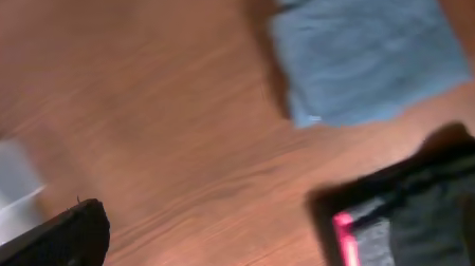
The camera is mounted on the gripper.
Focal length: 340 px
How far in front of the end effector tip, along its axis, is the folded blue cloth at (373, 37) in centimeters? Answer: ~23.7 cm
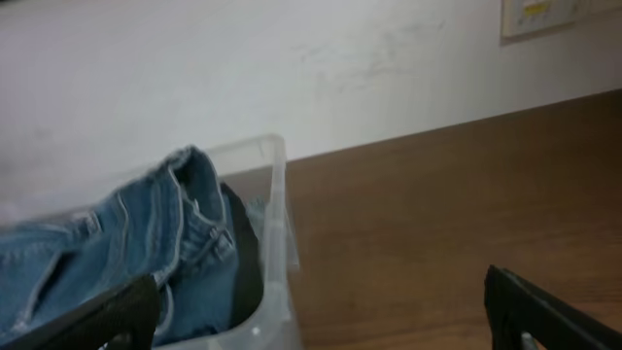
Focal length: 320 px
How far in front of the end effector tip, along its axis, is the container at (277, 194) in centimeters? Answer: ~15.2 cm
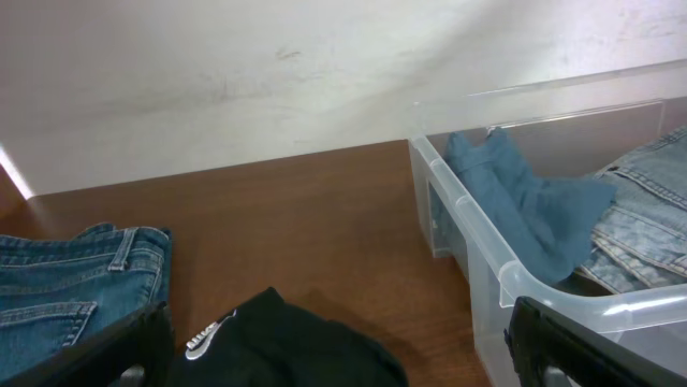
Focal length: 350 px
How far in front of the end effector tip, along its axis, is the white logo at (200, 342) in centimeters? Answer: ~9.6 cm
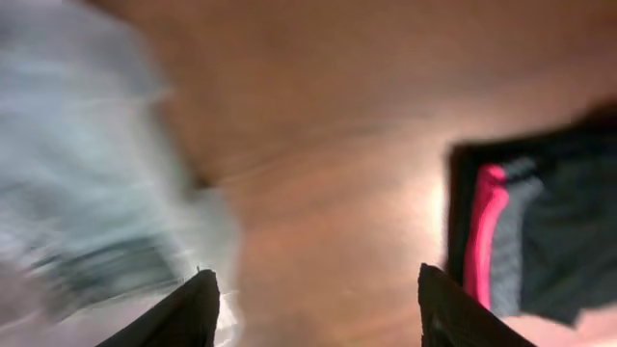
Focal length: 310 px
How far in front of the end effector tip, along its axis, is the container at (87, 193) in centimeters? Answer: ~21.5 cm
